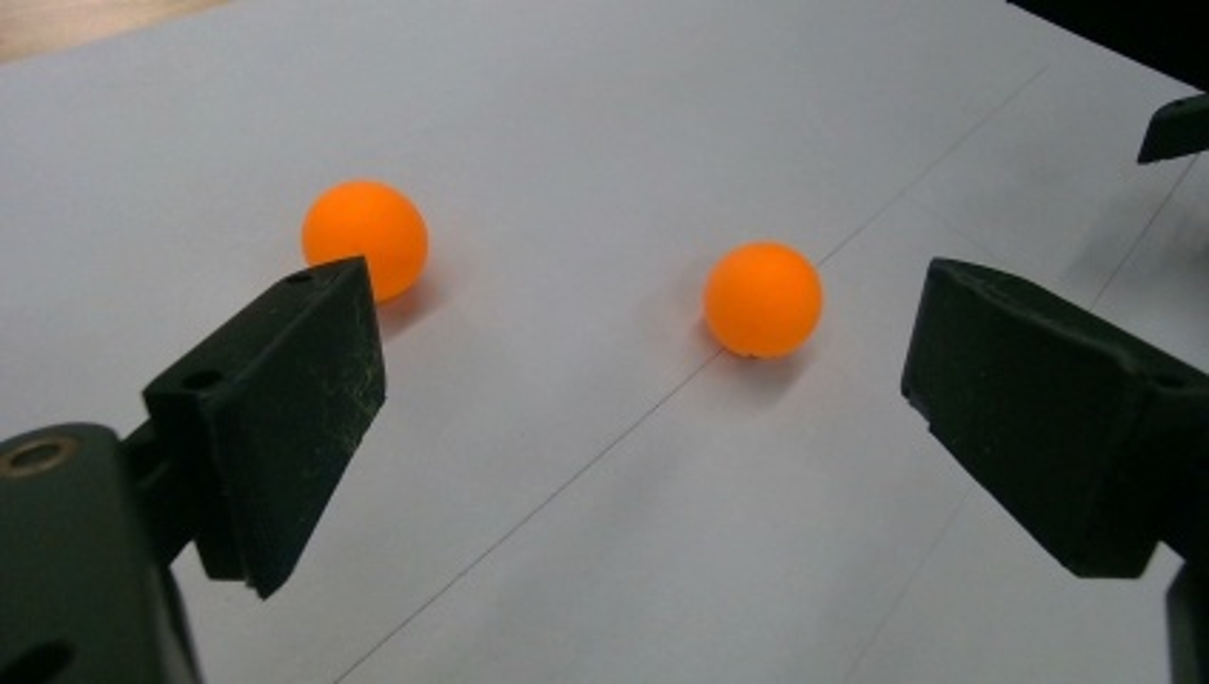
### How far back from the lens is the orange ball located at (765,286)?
approx. 7.8 inches

